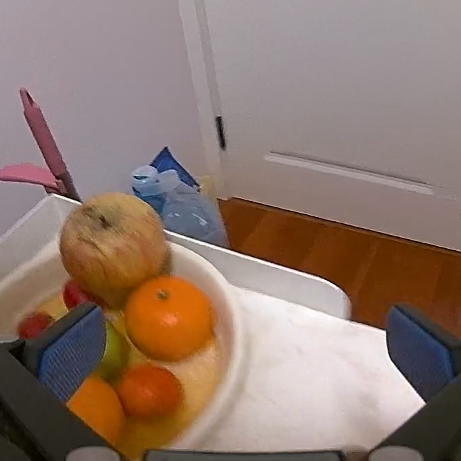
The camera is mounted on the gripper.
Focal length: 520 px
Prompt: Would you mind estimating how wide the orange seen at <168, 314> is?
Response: 5.6 cm.

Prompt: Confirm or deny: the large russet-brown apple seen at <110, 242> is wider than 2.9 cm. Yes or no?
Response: Yes.

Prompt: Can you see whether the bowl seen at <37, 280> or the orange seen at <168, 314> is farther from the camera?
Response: The bowl.

